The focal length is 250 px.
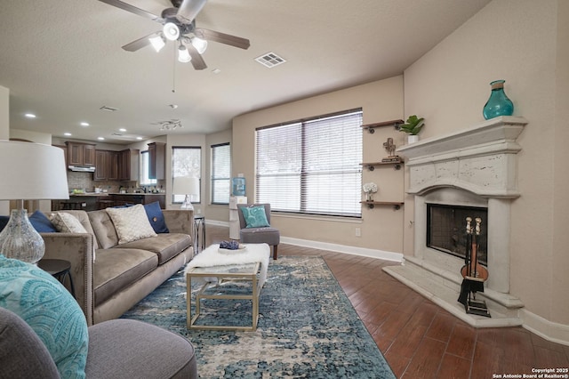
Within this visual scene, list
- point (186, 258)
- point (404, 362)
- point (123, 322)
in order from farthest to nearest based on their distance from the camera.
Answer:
point (186, 258)
point (404, 362)
point (123, 322)

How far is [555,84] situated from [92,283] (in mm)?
3554

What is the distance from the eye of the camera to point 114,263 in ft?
6.58

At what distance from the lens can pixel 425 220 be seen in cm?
308

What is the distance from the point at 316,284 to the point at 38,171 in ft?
8.12

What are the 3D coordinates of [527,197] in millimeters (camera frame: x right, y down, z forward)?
(1924, 67, 1983)

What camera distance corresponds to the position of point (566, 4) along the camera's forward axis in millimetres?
1800

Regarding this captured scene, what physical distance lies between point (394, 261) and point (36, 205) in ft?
30.5

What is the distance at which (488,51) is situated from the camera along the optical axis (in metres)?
2.34

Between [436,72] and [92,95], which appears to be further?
[92,95]

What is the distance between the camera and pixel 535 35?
1.95 metres

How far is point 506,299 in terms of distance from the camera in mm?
2031

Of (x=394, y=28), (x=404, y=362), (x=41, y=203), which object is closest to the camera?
(x=404, y=362)

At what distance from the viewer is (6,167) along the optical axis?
4.01 feet

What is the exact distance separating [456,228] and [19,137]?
33.3 ft

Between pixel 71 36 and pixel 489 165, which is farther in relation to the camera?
pixel 71 36

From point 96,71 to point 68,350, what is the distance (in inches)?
161

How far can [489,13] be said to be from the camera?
232 cm

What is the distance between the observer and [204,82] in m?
3.96

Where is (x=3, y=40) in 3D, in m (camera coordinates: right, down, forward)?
(-3.14, -1.66, 2.79)

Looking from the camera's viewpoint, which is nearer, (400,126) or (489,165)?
(489,165)

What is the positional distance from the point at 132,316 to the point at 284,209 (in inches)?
131

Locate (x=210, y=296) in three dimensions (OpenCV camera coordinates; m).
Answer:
(-0.56, 0.81, 1.89)
